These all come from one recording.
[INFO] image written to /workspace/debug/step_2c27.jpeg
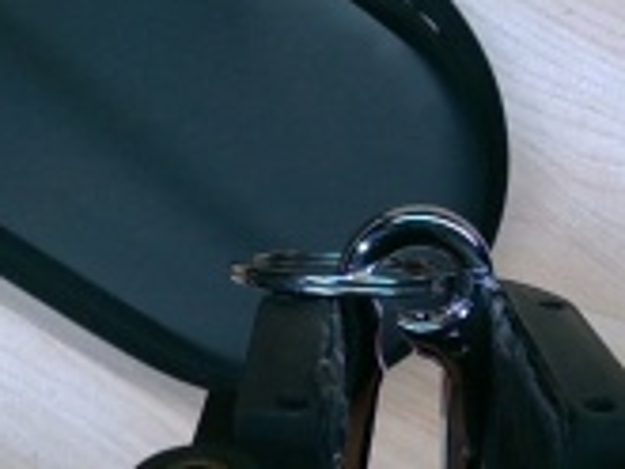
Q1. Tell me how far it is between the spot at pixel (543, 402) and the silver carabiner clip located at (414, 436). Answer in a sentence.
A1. From the spot at pixel (543, 402) to the silver carabiner clip located at (414, 436) it is 22.0cm.

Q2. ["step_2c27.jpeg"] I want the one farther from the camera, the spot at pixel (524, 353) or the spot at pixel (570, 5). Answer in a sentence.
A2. Of the two, the spot at pixel (524, 353) and the spot at pixel (570, 5), the farther is the spot at pixel (570, 5).

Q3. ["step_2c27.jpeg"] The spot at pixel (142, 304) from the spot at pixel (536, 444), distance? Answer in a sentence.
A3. The spot at pixel (142, 304) and the spot at pixel (536, 444) are 23.0cm apart.

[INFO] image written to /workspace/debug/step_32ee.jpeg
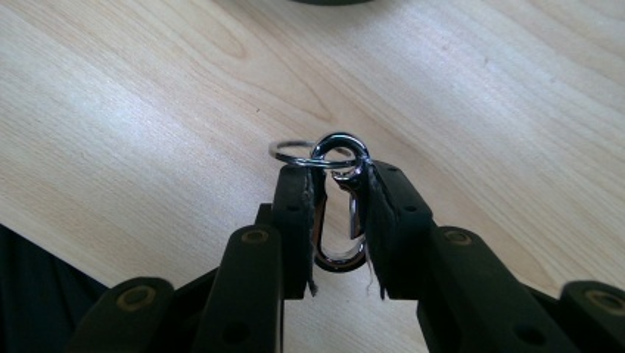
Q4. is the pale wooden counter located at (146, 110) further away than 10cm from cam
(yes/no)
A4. yes

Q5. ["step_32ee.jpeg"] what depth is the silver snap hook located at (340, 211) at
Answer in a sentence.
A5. From the lens, the silver snap hook located at (340, 211) is about 15.5cm away.

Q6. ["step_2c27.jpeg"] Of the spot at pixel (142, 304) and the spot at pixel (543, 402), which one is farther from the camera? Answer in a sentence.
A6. Between the spot at pixel (142, 304) and the spot at pixel (543, 402), the one that lies farther from the camera is the spot at pixel (142, 304).

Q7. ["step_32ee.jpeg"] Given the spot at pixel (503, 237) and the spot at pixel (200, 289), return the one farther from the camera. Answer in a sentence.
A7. Of the two, the spot at pixel (503, 237) and the spot at pixel (200, 289), the farther is the spot at pixel (503, 237).

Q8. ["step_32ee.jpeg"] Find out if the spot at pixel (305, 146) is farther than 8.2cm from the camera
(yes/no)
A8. yes

